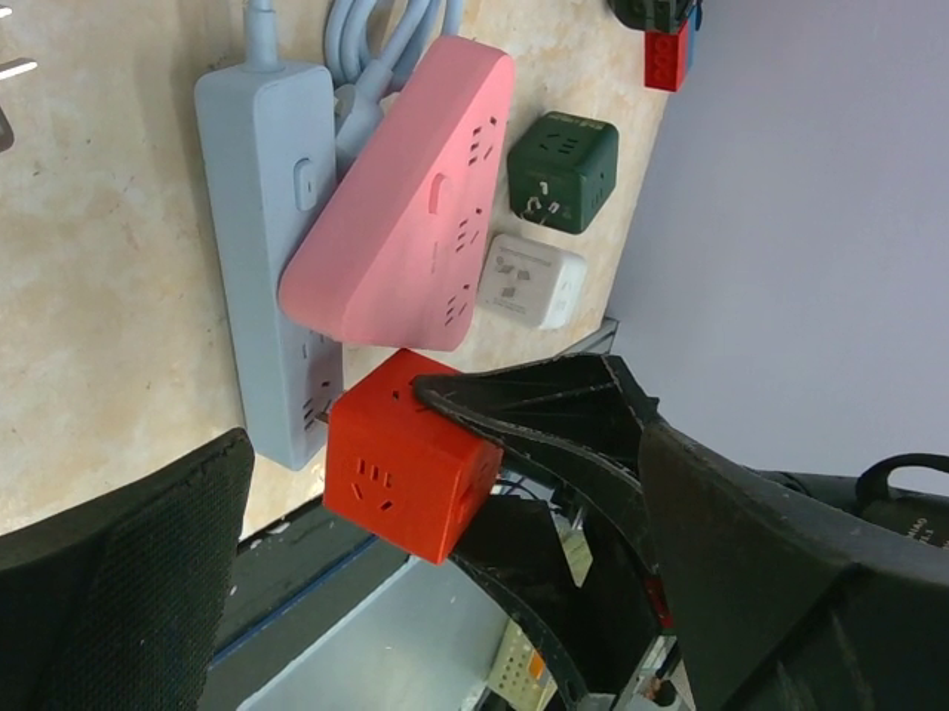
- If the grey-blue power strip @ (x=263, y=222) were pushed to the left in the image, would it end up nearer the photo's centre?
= no
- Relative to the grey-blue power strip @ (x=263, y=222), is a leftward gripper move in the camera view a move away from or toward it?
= toward
